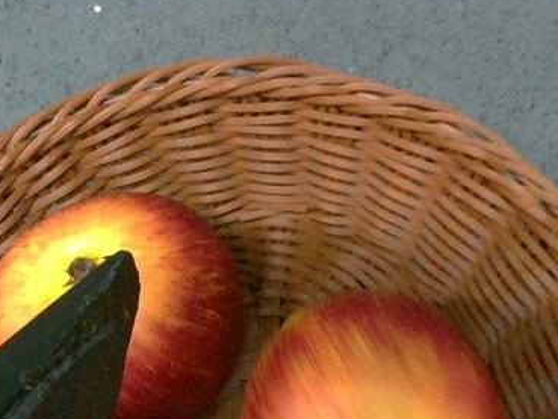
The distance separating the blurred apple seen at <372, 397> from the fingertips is 5.0 centimeters.
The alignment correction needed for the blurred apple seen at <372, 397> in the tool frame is 0.1 centimeters to the right and 4.9 centimeters down.
